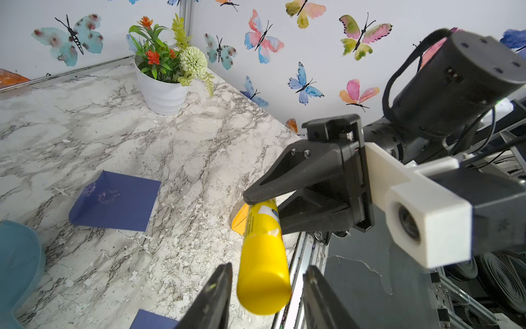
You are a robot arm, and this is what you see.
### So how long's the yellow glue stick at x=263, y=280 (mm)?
66

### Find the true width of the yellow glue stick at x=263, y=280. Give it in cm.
2.4

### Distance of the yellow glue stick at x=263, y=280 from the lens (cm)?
8.4

